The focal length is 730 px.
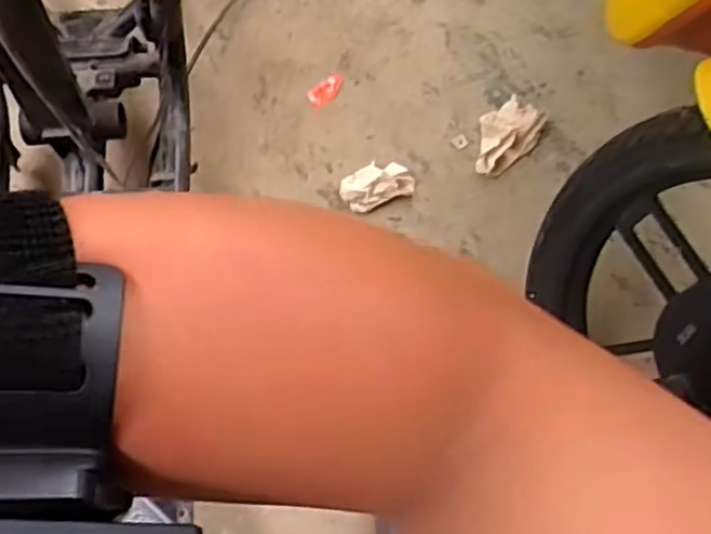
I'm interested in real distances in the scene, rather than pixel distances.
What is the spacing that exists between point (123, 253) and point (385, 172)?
695 millimetres

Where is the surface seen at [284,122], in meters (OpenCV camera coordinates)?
(-0.088, -0.178, 0.907)

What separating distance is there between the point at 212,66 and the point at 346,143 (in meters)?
0.21

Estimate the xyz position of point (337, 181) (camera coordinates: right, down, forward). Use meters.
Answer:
(-0.021, -0.101, 0.862)

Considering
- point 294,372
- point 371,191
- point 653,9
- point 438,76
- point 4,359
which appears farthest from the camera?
point 438,76

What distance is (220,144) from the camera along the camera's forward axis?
34.83 inches

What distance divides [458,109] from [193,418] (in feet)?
2.60

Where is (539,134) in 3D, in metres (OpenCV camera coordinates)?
(0.221, -0.159, 0.882)

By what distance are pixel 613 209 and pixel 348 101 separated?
0.41 meters

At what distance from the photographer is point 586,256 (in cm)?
66.6

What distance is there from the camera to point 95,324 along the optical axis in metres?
0.15

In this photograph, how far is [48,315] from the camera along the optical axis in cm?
14.9

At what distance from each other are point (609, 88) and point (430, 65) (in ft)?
0.74

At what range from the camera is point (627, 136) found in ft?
1.92

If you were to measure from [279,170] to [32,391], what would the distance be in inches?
28.97

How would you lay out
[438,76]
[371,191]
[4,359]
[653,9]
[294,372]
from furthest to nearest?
1. [438,76]
2. [371,191]
3. [653,9]
4. [294,372]
5. [4,359]

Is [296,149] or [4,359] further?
[296,149]

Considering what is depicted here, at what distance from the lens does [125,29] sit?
0.85 meters

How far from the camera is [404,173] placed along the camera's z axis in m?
0.86

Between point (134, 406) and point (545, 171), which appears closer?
point (134, 406)

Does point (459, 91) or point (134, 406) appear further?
point (459, 91)

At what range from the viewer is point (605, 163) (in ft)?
1.98

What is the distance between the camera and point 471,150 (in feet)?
2.89
